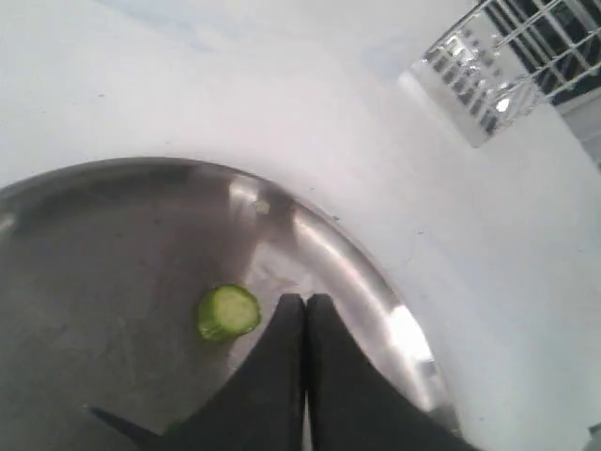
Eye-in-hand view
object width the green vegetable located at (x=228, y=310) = 1.1 inches
